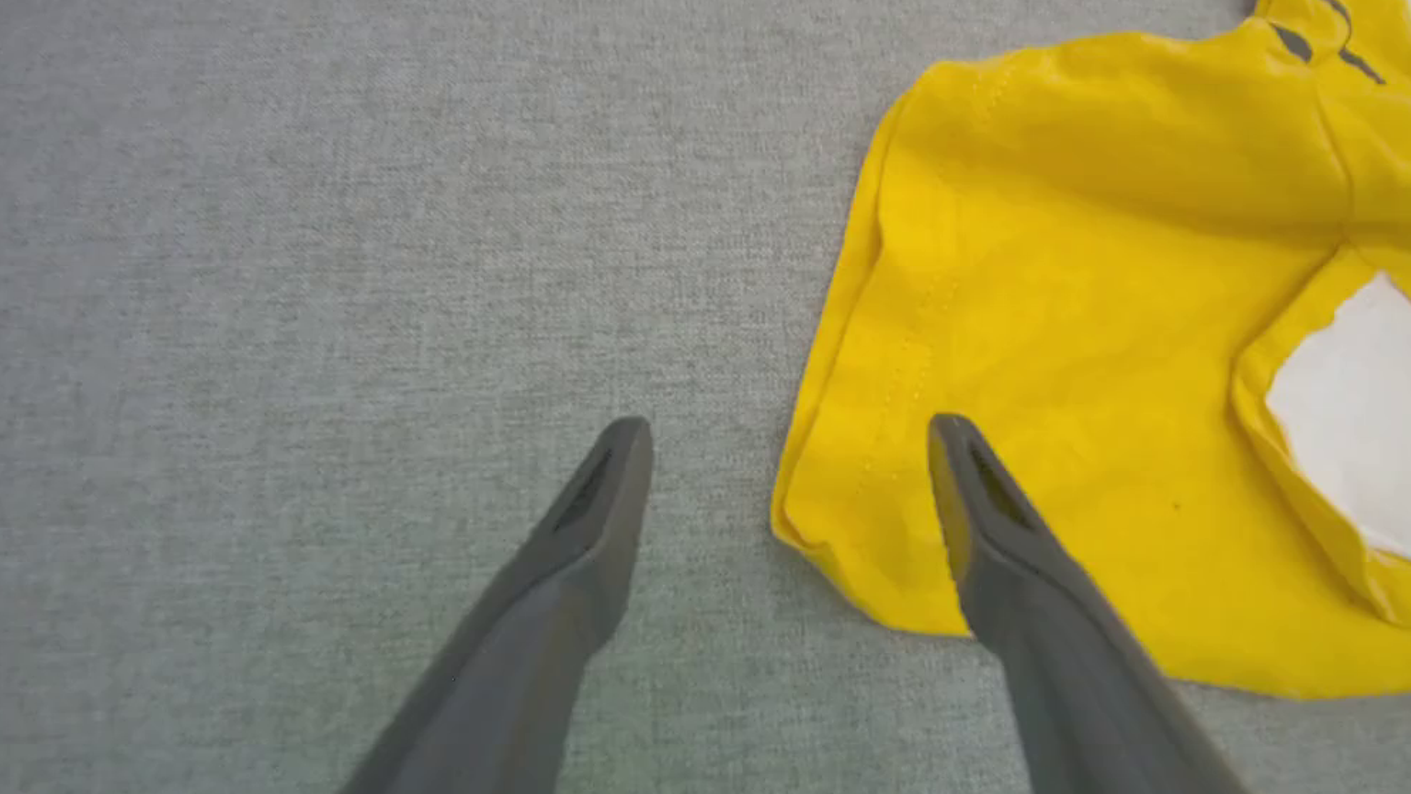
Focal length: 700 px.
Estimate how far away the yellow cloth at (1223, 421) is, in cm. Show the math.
Real span ≈ 13.8 cm
Edges: (1223, 36), (1223, 685)
Span in pixels = 685 − 36 = 649 px
Depth = focal length × real span / span in pixels = 700 × 13.8 / 649 = 14.9 cm
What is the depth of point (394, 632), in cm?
12.1
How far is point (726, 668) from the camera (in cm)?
12.6
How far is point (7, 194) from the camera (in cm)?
14.0
